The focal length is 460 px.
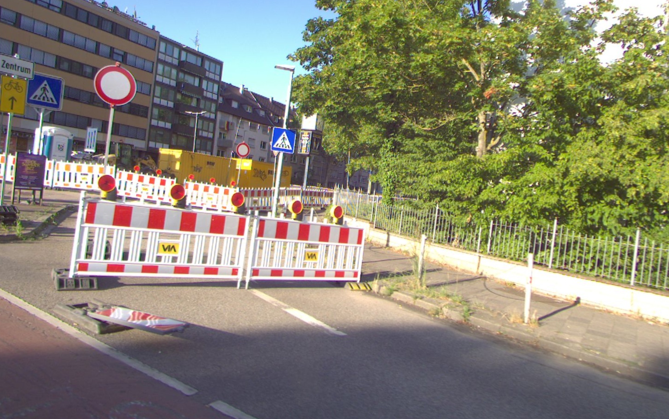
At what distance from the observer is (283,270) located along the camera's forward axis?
869 centimetres

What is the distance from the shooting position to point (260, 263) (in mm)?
9053

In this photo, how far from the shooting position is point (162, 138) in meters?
61.9

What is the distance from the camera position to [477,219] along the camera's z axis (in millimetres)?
9868

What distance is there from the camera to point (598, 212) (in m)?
8.64

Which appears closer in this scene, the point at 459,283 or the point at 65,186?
the point at 459,283

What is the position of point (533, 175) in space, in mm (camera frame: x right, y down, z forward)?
(4043, -660, 9162)

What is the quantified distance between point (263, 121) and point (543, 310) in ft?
249

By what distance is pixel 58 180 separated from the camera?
67.5 feet

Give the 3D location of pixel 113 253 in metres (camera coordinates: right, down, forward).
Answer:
(-3.68, 0.71, 7.71)

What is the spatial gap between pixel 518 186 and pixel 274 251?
5.76 metres

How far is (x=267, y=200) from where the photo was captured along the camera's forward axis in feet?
76.2

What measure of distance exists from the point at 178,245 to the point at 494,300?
21.1 ft

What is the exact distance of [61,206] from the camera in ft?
41.5

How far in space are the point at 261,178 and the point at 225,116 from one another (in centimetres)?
3273

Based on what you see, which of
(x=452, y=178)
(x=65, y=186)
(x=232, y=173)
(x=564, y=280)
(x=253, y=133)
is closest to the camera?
(x=564, y=280)

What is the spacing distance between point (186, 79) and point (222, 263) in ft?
203

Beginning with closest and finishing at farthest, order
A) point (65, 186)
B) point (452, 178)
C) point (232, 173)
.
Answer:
point (452, 178), point (65, 186), point (232, 173)

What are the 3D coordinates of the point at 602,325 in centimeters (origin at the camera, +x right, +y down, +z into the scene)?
(403, 167, 681)

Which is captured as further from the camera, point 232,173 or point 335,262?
point 232,173

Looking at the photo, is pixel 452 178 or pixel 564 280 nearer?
pixel 564 280

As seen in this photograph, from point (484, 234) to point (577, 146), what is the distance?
8.15 ft

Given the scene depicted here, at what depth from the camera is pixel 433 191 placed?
12.5 meters
